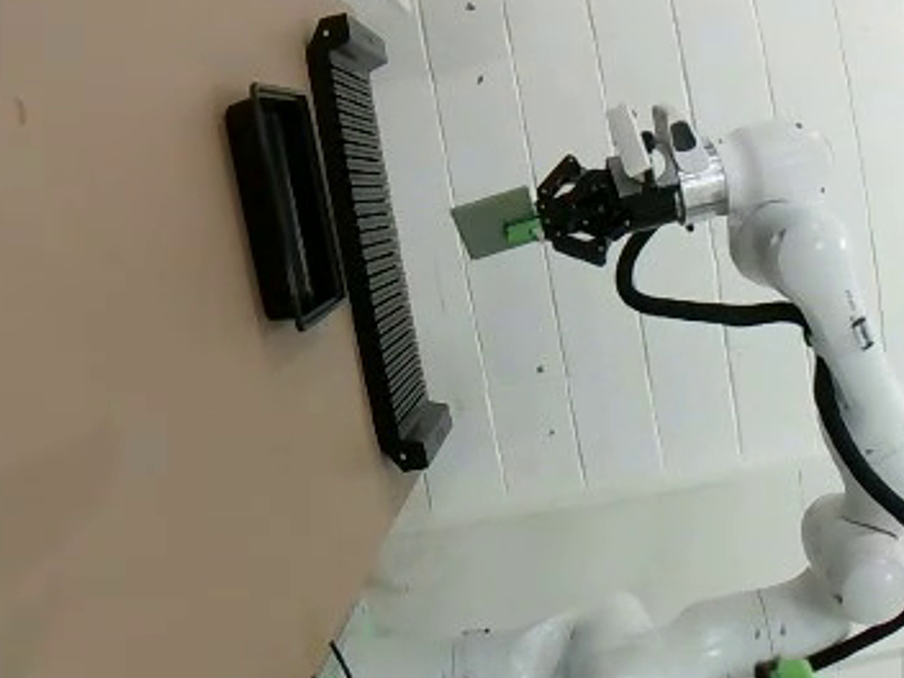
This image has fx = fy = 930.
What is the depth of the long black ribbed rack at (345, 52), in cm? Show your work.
Real size ≈ 48.1 cm
Edges: (338, 15), (419, 468)
Size in the image = √((419 − 338)² + (468 − 15)²) = 460 px
Depth = focal length × real size / size in the image = 930 × 48.1 / 460 = 97.2 cm
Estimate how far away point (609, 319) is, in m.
2.13
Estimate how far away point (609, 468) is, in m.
2.20
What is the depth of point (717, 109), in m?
2.03
